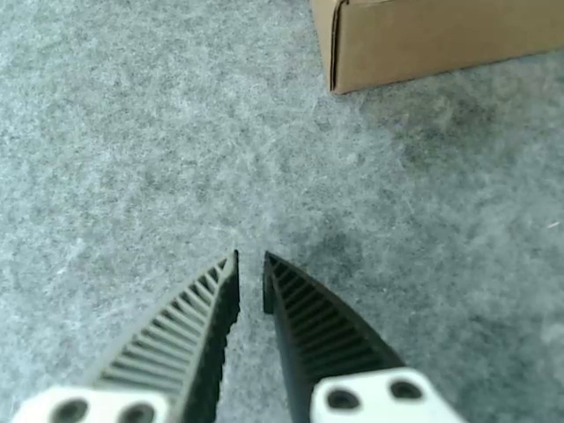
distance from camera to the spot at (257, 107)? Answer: It's roughly 0.171 meters from the lens.
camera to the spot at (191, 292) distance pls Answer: The camera is 0.109 meters from the spot at (191, 292).
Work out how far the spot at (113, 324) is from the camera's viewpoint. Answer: The camera is 0.158 meters from the spot at (113, 324).
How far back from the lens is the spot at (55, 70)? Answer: The camera is 0.182 meters from the spot at (55, 70).
